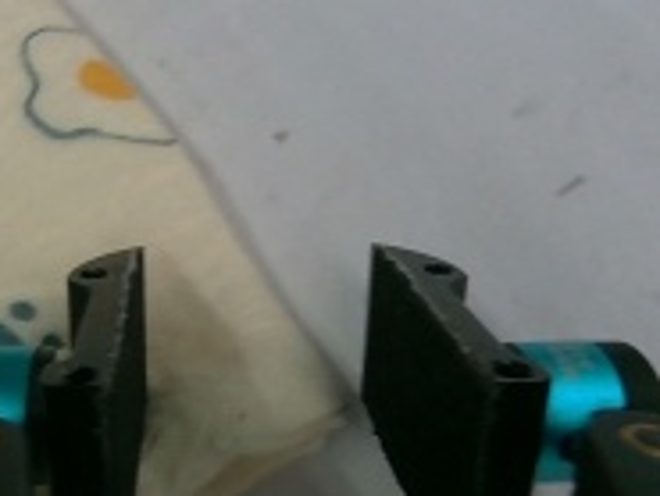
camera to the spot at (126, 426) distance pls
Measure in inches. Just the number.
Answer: 3.0
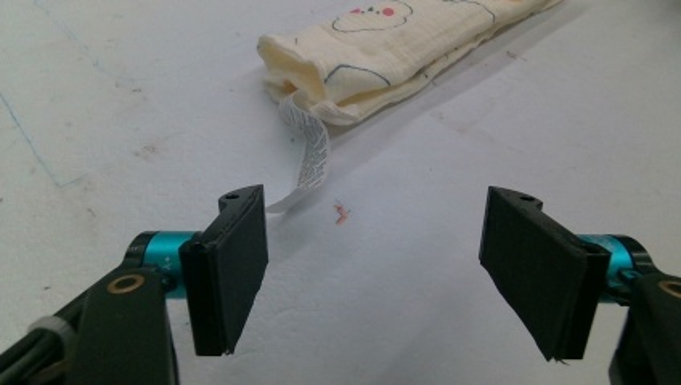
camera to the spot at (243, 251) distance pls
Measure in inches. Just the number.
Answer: 3.3
